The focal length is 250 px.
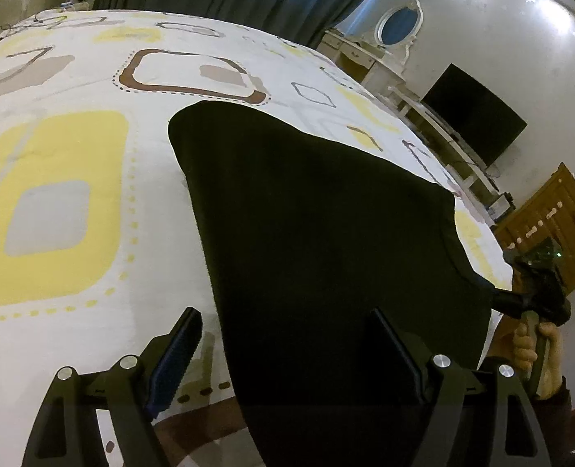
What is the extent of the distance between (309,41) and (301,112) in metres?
3.037

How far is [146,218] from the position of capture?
151 millimetres

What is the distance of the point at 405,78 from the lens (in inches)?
79.00

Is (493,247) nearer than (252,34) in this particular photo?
Yes

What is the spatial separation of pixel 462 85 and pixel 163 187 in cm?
221.7

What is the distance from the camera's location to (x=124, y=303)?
11.3 centimetres

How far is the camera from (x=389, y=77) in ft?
6.361

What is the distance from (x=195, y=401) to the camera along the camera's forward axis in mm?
98

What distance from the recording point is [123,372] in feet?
0.190

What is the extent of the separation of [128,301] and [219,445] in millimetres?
90

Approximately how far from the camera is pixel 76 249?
0.113 metres

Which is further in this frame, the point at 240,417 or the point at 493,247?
the point at 493,247

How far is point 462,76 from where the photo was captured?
1.343 metres

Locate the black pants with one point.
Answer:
(323,256)

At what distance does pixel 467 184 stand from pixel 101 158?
187.2cm

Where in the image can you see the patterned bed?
(57, 215)

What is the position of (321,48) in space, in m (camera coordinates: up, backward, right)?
(2.234, -2.423, 0.414)

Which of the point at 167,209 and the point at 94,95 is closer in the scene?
the point at 167,209

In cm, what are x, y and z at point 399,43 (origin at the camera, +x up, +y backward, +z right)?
(206.5, -192.8, 120.9)
